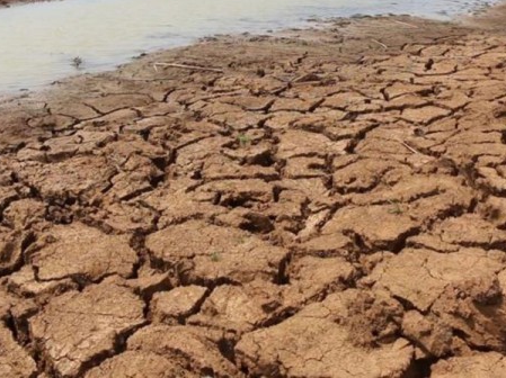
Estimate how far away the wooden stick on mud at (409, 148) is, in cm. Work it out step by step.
Opposite edges: (399, 139), (425, 156)
Physical size ≈ 19.7 cm
Size in pixels = √((425 − 399)² + (156 − 139)²) = 31 px
Focal length ≈ 630 px
Depth = focal length × physical size ÷ size in pixels = 630 × 19.7 ÷ 31 = 400.4 cm
